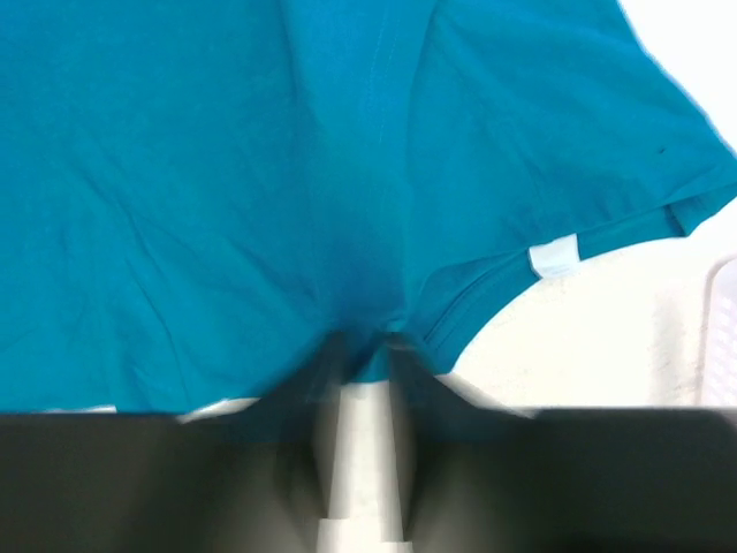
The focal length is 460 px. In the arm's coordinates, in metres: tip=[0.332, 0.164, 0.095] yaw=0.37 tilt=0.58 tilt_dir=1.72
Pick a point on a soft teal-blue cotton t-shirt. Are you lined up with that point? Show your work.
Soft teal-blue cotton t-shirt: pixel (242, 179)
Where the gripper would land: (335, 259)
Offset right in the image ~ -0.044 m
Offset up in the image ~ 0.041 m
Image right, in the arm's axes = (cos(yaw), sin(yaw)) = (cos(0.37), sin(0.37)) = (0.932, 0.362)
Image up, in the arm's axes = (-sin(yaw), cos(yaw)) = (-0.362, 0.932)
Move = offset right * image right + offset up * image up = -0.044 * (0.932, 0.362) + 0.041 * (-0.362, 0.932) = (-0.056, 0.022) m
New position = tip + move = (0.332, 0.164) + (-0.056, 0.022) = (0.276, 0.186) m
Distance to move = sqrt((-0.056)**2 + 0.022**2) = 0.060 m
Lined up (within 0.02 m)? 0.060 >= 0.02, so no
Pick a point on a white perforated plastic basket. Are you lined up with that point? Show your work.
White perforated plastic basket: pixel (720, 363)
Where the gripper would land: (335, 259)
Offset right in the image ~ 0.217 m
Offset up in the image ~ -0.062 m
Image right, in the arm's axes = (cos(yaw), sin(yaw)) = (cos(0.37), sin(0.37)) = (0.932, 0.362)
Image up, in the arm's axes = (-sin(yaw), cos(yaw)) = (-0.362, 0.932)
Move = offset right * image right + offset up * image up = 0.217 * (0.932, 0.362) + (-0.062) * (-0.362, 0.932) = (0.225, 0.021) m
New position = tip + move = (0.332, 0.164) + (0.225, 0.021) = (0.557, 0.185) m
Distance to move = sqrt(0.225**2 + 0.021**2) = 0.226 m
Lined up (within 0.02 m)? 0.226 >= 0.02, so no
